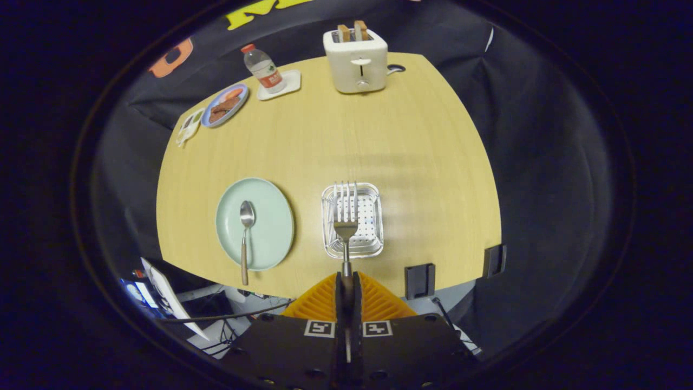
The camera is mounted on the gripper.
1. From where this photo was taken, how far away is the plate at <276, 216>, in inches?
12.4
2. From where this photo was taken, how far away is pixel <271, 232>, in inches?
12.4
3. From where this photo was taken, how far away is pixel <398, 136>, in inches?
13.0
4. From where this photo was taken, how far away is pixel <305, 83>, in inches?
14.8
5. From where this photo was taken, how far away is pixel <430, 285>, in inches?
10.0
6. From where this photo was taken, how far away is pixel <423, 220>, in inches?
11.9
